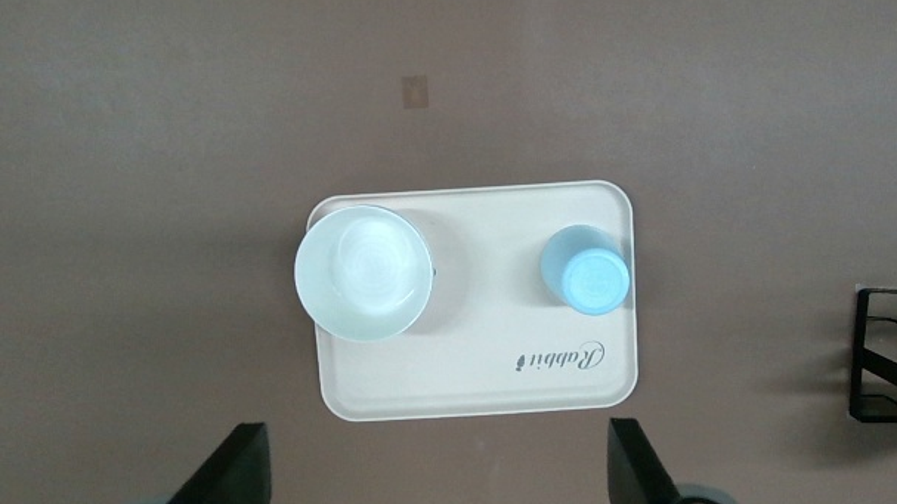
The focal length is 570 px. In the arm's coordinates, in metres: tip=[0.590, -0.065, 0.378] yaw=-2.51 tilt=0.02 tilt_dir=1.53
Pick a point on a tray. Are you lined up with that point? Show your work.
Tray: at (444, 386)
Going straight down, the gripper lands at: (473, 237)
Offset right in the picture ≈ -0.030 m
Offset up in the picture ≈ -0.146 m
Picture right, in the arm's axes = (cos(yaw), sin(yaw)) = (cos(-2.51), sin(-2.51)) = (-0.807, -0.590)
Picture up, in the arm's axes = (-sin(yaw), cos(yaw)) = (0.590, -0.807)
Move = offset right * picture right + offset up * picture up = -0.030 * (-0.807, -0.590) + (-0.146) * (0.590, -0.807) = (-0.062, 0.136) m
Goal = tip + move = (0.590, -0.065) + (-0.062, 0.136) = (0.528, 0.071) m
Length of the move = sqrt((-0.062)^2 + 0.136^2) = 0.149 m
Lined up (within 0.02 m)? 0.149 >= 0.02, so no
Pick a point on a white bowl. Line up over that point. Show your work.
White bowl: at (362, 272)
Going straight down, the gripper lands at: (473, 237)
Offset right in the picture ≈ -0.101 m
Offset up in the picture ≈ -0.029 m
Picture right, in the arm's axes = (cos(yaw), sin(yaw)) = (cos(-2.51), sin(-2.51)) = (-0.807, -0.590)
Picture up, in the arm's axes = (-sin(yaw), cos(yaw)) = (0.590, -0.807)
Move = offset right * picture right + offset up * picture up = -0.101 * (-0.807, -0.590) + (-0.029) * (0.590, -0.807) = (0.064, 0.083) m
Goal = tip + move = (0.590, -0.065) + (0.064, 0.083) = (0.654, 0.018) m
Length of the move = sqrt(0.064^2 + 0.083^2) = 0.105 m
Lined up before the move (within 0.02 m)? 0.105 >= 0.02, so no
